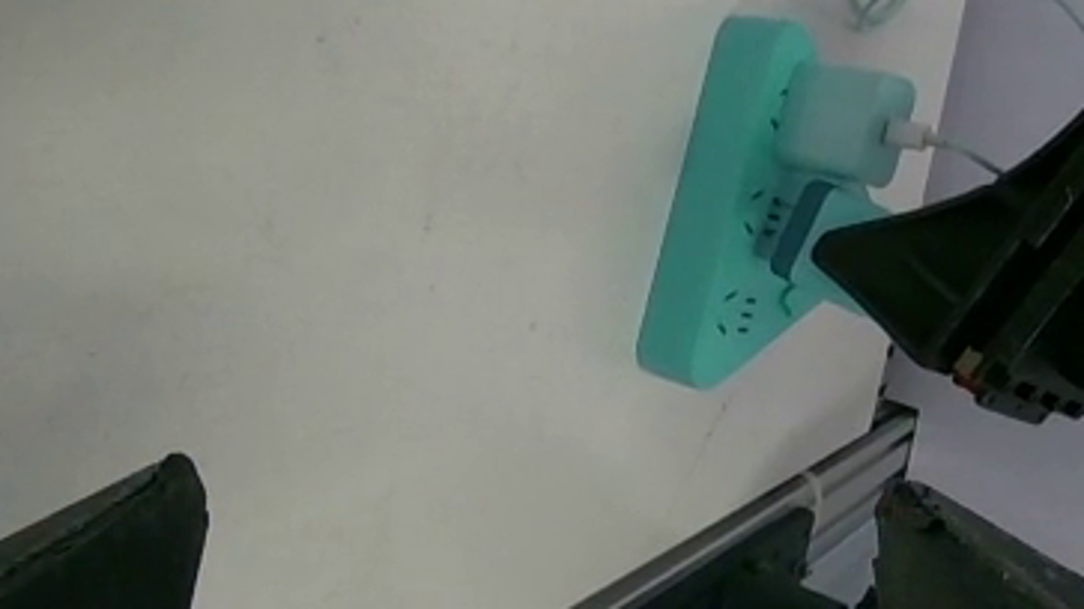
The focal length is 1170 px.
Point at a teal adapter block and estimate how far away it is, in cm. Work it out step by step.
Position in the image: (724, 305)
Opposite edges: (736, 372), (817, 57)
Apparent span = √((817 - 736)² + (372 - 57)²) = 325 px
Actual span ≈ 13.2 cm
Depth = focal length · actual span / apparent span = 1170 · 13.2 / 325 = 47.5 cm
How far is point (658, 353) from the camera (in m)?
0.486
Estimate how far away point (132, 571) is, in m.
0.127
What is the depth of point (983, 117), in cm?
78.8
